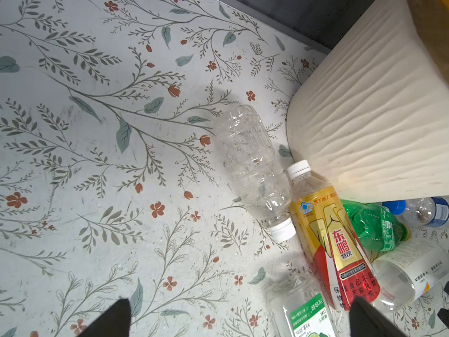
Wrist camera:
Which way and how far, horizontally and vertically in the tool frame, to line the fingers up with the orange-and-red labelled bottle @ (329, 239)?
right: 114 mm; down: 91 mm
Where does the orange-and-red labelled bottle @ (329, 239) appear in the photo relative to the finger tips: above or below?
above
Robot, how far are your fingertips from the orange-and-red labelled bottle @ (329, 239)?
212 mm
